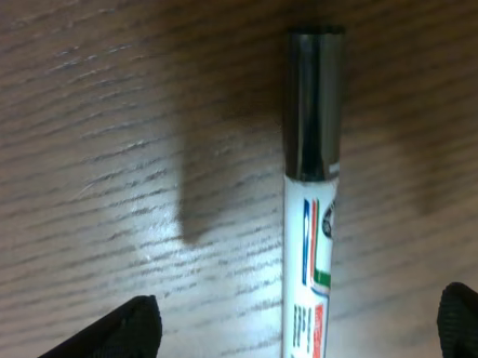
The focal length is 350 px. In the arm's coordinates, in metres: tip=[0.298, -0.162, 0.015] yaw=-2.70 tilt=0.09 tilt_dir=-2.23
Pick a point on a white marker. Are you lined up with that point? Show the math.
White marker: pixel (315, 42)
Spot straight below the gripper: (280, 286)
Offset right in the image ≈ 0.009 m
Offset up in the image ≈ 0.070 m
Image right, in the arm's axes = (cos(yaw), sin(yaw)) = (cos(-2.70), sin(-2.70)) = (-0.904, -0.427)
Image up, in the arm's axes = (-sin(yaw), cos(yaw)) = (0.427, -0.904)
Move = offset right * image right + offset up * image up = 0.009 * (-0.904, -0.427) + 0.070 * (0.427, -0.904) = (0.022, -0.067) m
Goal = tip + move = (0.298, -0.162) + (0.022, -0.067) = (0.320, -0.229) m
Distance to move = sqrt(0.022^2 + (-0.067)^2) = 0.071 m
Lined up (within 0.02 m)? 0.071 >= 0.02, so no
